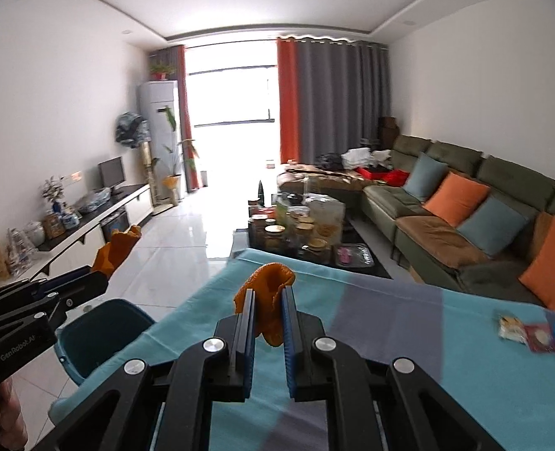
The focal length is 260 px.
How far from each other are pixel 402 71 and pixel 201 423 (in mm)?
3909

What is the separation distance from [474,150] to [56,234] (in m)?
3.31

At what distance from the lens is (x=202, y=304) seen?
14.31 inches

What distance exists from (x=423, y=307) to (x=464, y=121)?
2403 mm

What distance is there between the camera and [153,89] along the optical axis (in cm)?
274.0

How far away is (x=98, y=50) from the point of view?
1.80 metres

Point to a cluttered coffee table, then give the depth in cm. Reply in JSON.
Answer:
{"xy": [302, 233], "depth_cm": 109.8}

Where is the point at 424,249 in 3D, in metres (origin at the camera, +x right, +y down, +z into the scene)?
(0.839, 0.126, 1.281)

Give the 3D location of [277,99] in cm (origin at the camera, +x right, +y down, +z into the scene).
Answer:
(1.1, -181.9, 338.3)

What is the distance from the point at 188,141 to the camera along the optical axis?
11.110 feet

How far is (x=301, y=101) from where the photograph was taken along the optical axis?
3.34 meters

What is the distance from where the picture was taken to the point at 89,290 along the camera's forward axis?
14.4cm

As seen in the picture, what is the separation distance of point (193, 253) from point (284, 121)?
2356 millimetres

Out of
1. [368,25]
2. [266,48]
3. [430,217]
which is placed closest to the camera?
[430,217]

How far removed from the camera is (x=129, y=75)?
100.03 inches

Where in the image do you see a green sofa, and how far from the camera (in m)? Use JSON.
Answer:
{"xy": [426, 245], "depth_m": 1.284}

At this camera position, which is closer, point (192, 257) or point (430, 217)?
point (430, 217)

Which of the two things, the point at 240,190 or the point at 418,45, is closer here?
the point at 418,45

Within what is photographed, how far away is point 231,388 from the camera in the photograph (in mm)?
60
